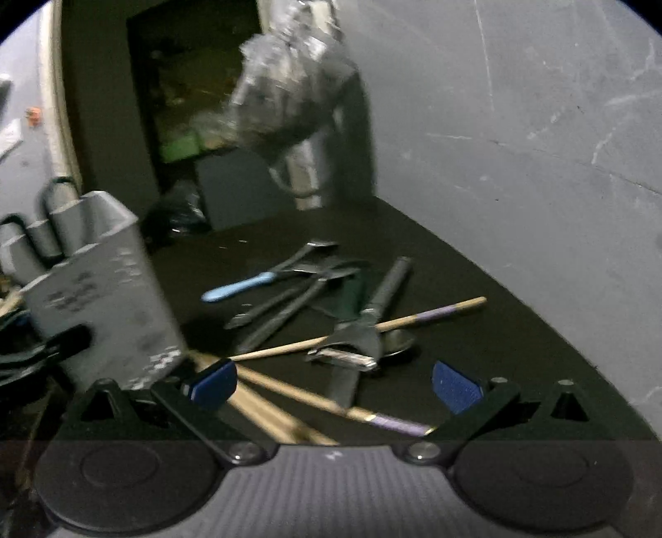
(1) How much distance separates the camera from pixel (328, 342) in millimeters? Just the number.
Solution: 241
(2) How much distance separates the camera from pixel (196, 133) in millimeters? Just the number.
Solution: 1678
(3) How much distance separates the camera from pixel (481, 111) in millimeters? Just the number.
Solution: 235
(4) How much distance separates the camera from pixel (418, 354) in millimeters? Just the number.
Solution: 233
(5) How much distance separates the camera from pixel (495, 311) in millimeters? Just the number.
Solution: 258
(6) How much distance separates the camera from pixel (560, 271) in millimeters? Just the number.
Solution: 203
